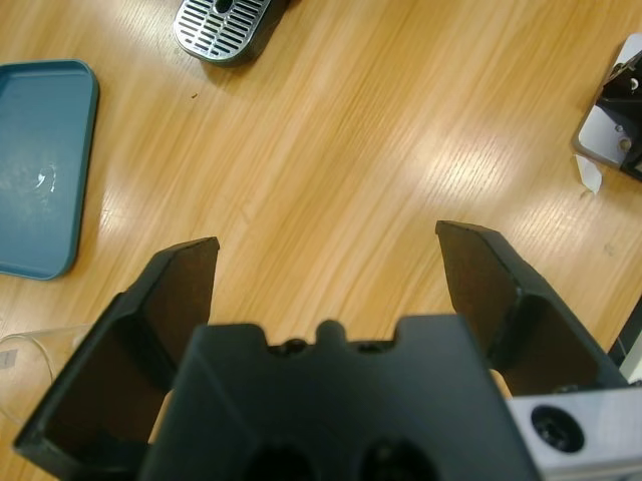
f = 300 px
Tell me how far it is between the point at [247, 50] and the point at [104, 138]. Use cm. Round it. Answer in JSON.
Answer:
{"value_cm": 18}
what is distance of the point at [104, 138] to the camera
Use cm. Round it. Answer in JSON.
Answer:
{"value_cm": 31}
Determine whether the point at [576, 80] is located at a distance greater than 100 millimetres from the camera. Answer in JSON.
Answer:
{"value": true}
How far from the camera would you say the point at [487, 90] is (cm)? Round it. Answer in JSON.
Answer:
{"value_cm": 26}
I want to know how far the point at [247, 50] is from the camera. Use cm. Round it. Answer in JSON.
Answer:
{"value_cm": 27}
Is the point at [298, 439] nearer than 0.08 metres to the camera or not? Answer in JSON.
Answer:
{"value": true}
